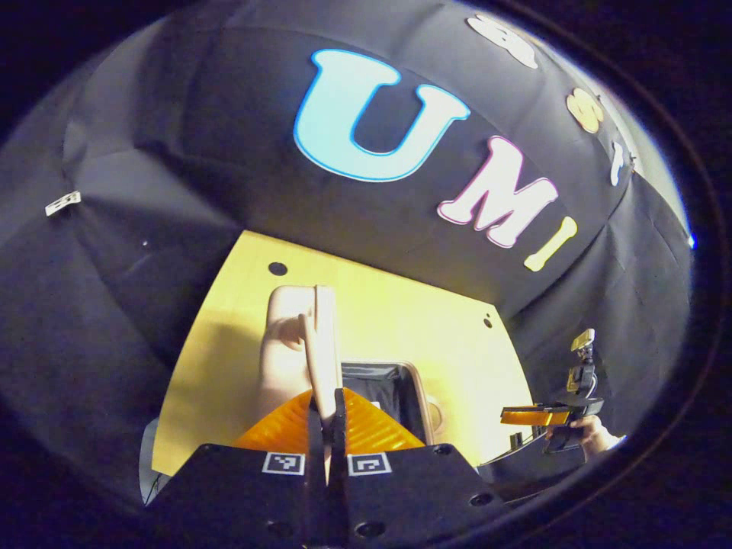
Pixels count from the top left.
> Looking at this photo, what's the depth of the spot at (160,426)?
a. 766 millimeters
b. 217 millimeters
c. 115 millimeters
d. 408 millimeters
b.
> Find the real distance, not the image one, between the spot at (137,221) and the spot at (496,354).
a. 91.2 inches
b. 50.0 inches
b.
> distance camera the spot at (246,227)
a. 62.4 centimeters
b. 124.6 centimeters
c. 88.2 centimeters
a.
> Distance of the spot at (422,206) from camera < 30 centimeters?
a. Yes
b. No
b.
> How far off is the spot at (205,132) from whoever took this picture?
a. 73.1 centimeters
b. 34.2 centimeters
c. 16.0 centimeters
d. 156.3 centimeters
b.
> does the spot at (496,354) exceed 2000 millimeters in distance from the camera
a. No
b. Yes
a.
